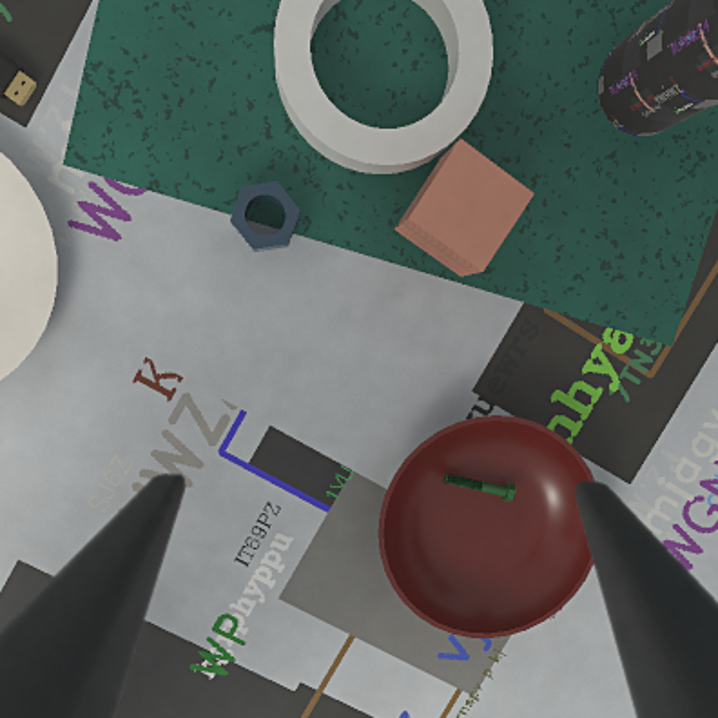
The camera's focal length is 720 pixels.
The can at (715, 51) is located 280 millimeters from the end effector's fingertips.
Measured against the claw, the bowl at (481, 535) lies right.
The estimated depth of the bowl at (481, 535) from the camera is 430 millimeters.
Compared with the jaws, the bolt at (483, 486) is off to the right.
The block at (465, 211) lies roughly 262 millimeters from the fingertips.
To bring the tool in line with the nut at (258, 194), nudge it left.
